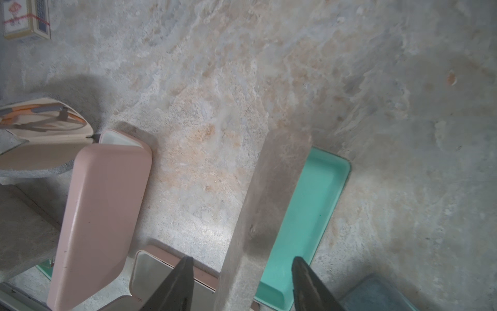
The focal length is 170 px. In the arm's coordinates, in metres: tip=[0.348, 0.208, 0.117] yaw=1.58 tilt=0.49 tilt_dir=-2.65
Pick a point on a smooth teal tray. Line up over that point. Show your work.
Smooth teal tray: pixel (312, 205)
Going straight down, the gripper lands at: (249, 247)
Offset right in the picture ≈ 0.048 m
Offset up in the picture ≈ 0.011 m
Picture right, in the arm's axes = (cos(yaw), sin(yaw)) = (cos(1.58), sin(1.58)) = (-0.009, 1.000)
Picture up, in the arm's axes = (-sin(yaw), cos(yaw)) = (-1.000, -0.009)
Move = offset right × picture right + offset up × picture up = 0.048 × (-0.009, 1.000) + 0.011 × (-1.000, -0.009) = (-0.011, 0.048) m
New position = tip + move = (0.348, 0.208) + (-0.011, 0.048) = (0.337, 0.256) m
Length of the move = √((-0.011)² + 0.048²) = 0.049 m
Lined up to begin with (within 0.02 m)? 0.049 ≥ 0.02, so no
